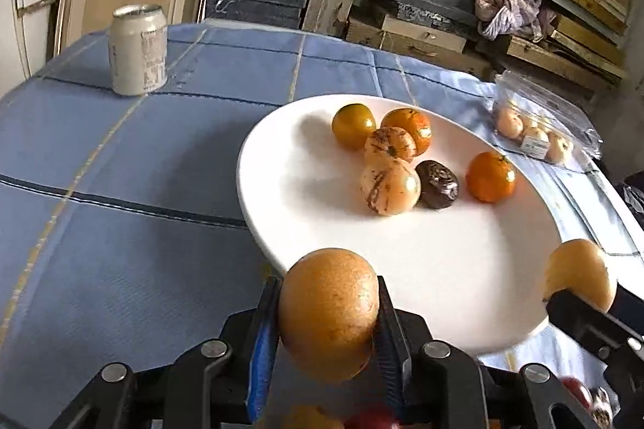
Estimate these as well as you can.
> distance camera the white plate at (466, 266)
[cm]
about 22.5 cm
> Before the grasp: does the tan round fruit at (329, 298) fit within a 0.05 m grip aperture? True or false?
true
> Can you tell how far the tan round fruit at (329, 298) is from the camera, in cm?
about 9.2 cm
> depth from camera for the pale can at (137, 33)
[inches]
about 10.0 in
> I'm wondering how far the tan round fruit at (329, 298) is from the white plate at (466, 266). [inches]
about 6.6 in
